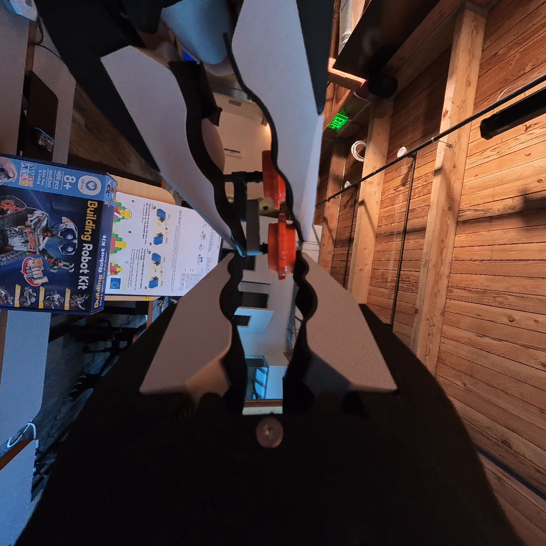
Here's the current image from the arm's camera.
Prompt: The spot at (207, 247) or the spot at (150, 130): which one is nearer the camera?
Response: The spot at (150, 130).

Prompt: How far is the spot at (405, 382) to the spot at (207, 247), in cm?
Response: About 80.9 cm.

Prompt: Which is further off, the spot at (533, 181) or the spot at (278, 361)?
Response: The spot at (278, 361).

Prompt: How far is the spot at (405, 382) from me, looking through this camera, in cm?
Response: About 6.4 cm.

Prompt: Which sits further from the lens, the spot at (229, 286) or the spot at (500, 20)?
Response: The spot at (500, 20).

